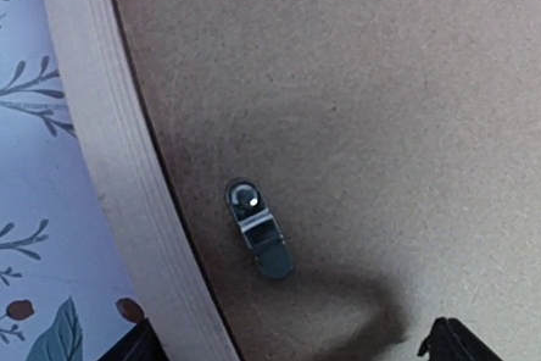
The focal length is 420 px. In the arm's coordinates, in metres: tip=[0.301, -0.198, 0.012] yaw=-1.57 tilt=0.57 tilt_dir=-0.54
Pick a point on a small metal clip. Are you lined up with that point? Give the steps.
Small metal clip: pixel (257, 223)
Where the gripper would land: (286, 324)
Gap right in the picture ≈ -0.008 m
Gap up in the picture ≈ 0.029 m
Picture right, in the arm's axes = (cos(yaw), sin(yaw)) = (cos(-1.57), sin(-1.57)) = (0.001, -1.000)
Picture up, in the arm's axes = (-sin(yaw), cos(yaw)) = (1.000, 0.001)
Move = gap right * picture right + gap up * picture up = -0.008 * (0.001, -1.000) + 0.029 * (1.000, 0.001) = (0.029, 0.008) m
New position = tip + move = (0.301, -0.198) + (0.029, 0.008) = (0.330, -0.190) m
Length of the move = sqrt(0.029^2 + 0.008^2) = 0.030 m
Lined up (within 0.02 m)? 0.030 >= 0.02, so no
